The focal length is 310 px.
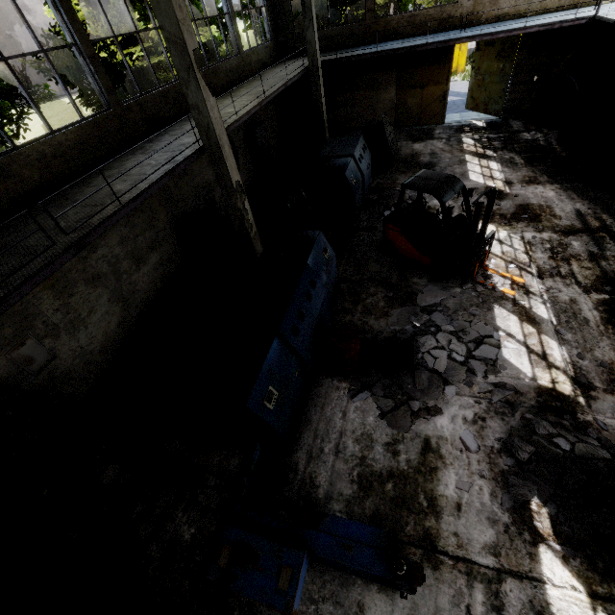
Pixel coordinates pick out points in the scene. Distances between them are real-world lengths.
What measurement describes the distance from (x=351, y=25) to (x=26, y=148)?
53.0ft

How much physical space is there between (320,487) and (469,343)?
4.51m

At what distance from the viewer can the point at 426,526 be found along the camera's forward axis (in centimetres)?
489

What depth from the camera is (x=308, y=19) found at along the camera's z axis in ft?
42.7

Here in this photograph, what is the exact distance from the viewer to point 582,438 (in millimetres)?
5180

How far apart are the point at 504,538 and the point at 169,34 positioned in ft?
35.1

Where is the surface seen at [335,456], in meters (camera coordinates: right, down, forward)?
(0.54, 2.84, 5.84)

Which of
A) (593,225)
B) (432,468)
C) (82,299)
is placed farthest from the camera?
(593,225)

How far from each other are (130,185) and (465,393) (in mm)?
8104

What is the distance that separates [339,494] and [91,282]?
7572mm

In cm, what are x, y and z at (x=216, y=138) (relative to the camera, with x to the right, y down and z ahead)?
(-219, -406, 740)

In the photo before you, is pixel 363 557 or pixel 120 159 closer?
pixel 363 557

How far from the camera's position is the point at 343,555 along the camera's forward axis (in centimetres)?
353

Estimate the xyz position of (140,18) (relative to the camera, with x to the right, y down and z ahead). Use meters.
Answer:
(-8.05, -13.95, 14.85)

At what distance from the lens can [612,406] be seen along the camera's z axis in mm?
5672

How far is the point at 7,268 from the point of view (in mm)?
4602

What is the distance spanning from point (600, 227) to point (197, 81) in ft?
38.3

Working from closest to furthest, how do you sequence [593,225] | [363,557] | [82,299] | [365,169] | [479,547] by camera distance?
[363,557], [479,547], [82,299], [593,225], [365,169]

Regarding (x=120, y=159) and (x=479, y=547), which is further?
(x=120, y=159)

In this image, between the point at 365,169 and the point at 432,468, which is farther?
the point at 365,169

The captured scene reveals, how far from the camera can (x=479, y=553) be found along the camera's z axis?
4.56 meters

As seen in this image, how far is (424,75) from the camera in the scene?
16.2 m

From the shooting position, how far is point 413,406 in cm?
627
